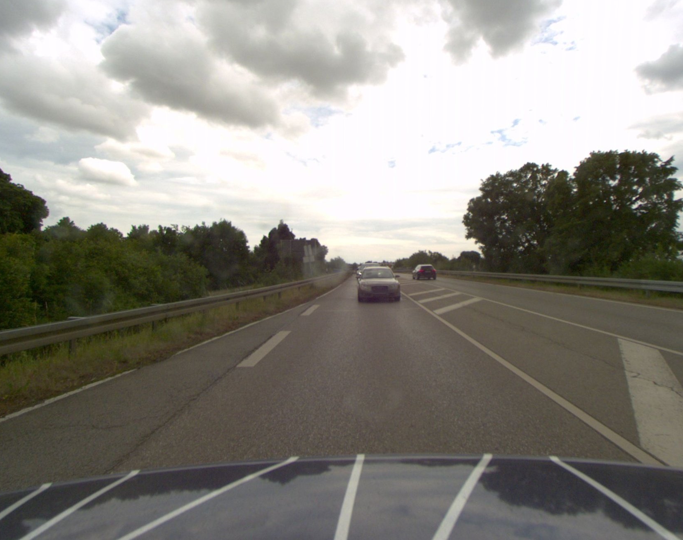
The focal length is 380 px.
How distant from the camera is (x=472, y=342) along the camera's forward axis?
759cm

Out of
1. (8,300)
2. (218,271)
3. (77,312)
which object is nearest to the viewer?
(8,300)

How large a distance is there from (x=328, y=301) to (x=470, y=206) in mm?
22475

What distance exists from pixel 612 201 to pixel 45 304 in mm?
28816

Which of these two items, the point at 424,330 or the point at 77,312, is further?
the point at 77,312

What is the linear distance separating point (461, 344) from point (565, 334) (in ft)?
8.19

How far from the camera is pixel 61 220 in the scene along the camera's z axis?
55656mm

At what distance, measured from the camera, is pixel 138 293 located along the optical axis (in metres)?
22.3

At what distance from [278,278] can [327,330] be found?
1214cm

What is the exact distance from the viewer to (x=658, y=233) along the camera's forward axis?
65.8ft

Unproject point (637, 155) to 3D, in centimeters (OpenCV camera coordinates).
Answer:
(1850, -709, 2231)

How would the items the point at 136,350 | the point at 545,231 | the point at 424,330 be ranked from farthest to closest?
the point at 545,231, the point at 424,330, the point at 136,350

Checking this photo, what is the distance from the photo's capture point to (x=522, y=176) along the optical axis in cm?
3063

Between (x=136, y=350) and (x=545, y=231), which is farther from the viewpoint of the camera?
(x=545, y=231)

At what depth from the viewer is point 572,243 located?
73.8 feet

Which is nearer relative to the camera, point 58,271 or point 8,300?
point 8,300

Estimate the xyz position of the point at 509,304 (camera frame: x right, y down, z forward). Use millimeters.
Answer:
(6320, 1279, 13668)

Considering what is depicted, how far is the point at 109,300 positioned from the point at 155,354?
13.9m

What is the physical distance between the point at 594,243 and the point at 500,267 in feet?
29.9

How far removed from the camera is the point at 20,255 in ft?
47.9

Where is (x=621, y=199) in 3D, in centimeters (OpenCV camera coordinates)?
(1643, -412, 2101)

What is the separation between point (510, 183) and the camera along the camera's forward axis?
30877mm

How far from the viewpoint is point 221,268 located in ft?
173
